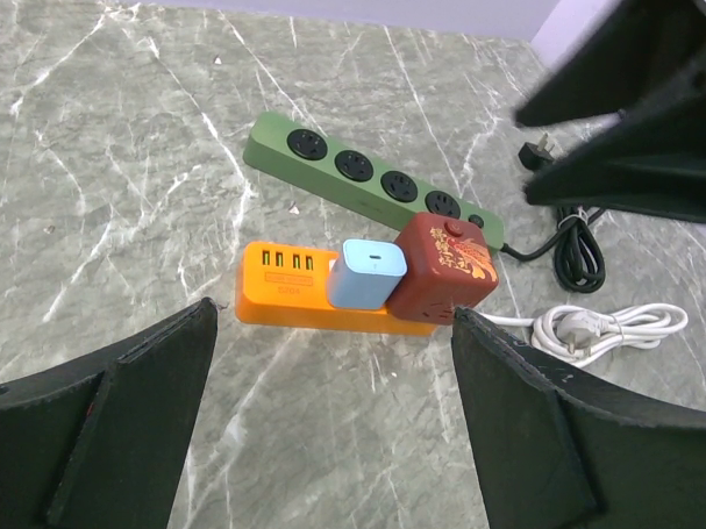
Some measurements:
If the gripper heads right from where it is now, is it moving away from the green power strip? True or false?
true
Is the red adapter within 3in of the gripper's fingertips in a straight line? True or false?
false
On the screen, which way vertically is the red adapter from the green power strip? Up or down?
down
